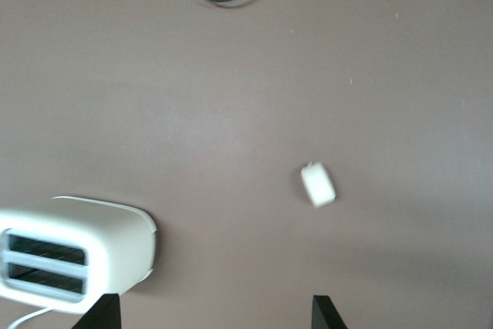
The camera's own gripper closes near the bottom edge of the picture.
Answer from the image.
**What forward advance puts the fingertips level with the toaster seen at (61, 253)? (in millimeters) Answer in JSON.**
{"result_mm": 299}

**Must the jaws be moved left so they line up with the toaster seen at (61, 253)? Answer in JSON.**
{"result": true}

